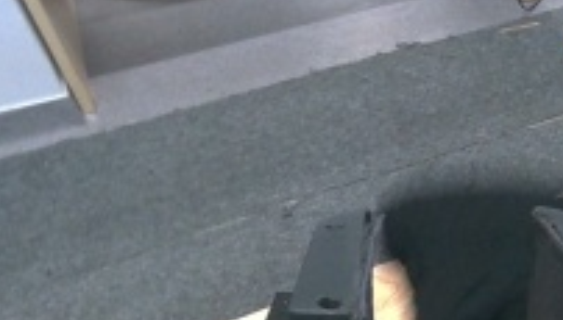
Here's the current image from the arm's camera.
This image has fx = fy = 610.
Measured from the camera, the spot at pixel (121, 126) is 1.390 m away.
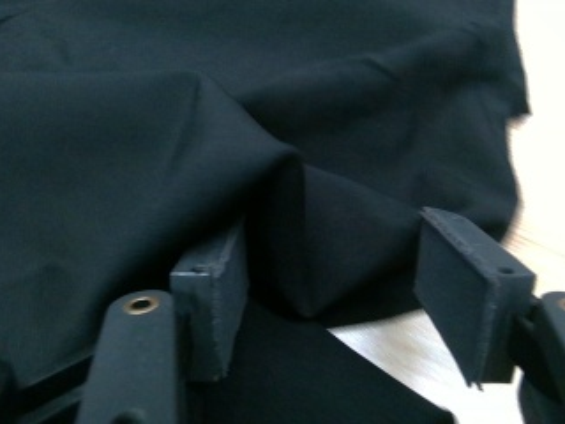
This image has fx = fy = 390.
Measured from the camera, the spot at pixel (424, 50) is 0.178 m away.
